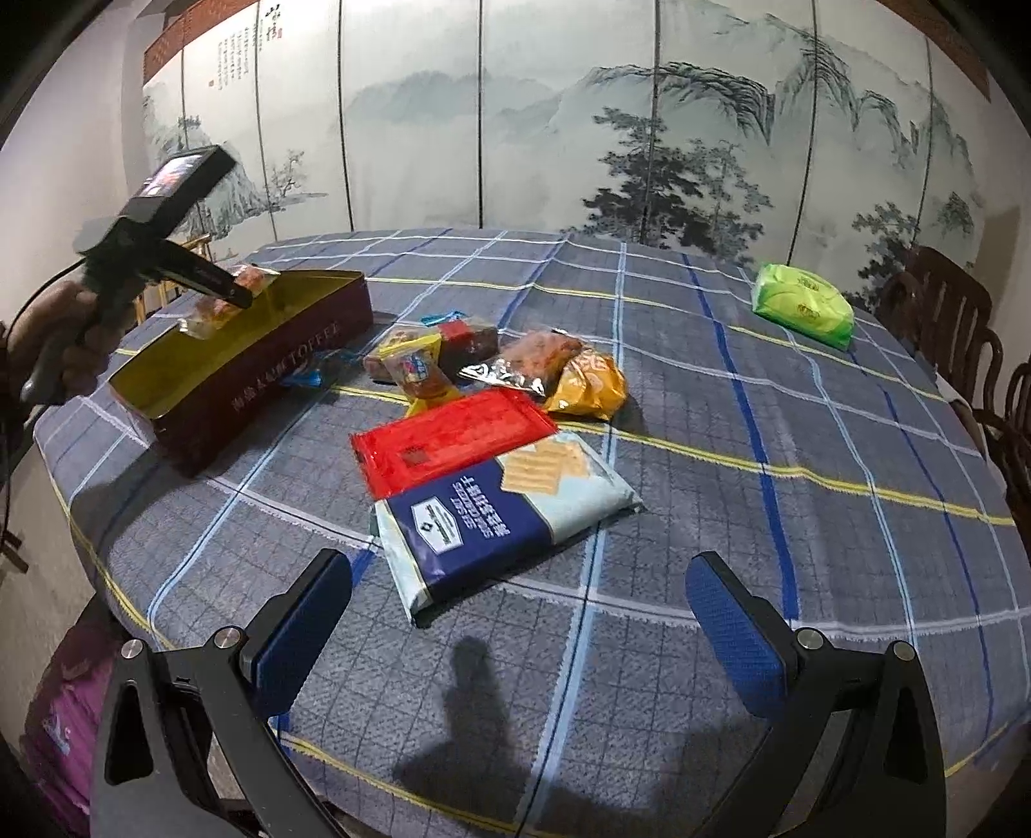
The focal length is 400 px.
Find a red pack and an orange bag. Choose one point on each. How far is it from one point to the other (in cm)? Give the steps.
Red pack: at (445, 439), depth: about 21.7 cm
Orange bag: at (580, 381), depth: about 24.2 cm
Gap across the image: about 8.6 cm
Depth gap = 24.2 - 21.7 = 2.5 cm
Straight-line distance = sqrt(gap across the image^2 + depth gap^2) = sqrt(8.6^2 + 2.5^2) = 9.0 cm
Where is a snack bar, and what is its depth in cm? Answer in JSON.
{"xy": [249, 281], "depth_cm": 29.0}
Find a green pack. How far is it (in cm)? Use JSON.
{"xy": [803, 303], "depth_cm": 35.8}
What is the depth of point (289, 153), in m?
1.041
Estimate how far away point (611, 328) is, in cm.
34.6
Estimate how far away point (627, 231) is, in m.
1.005
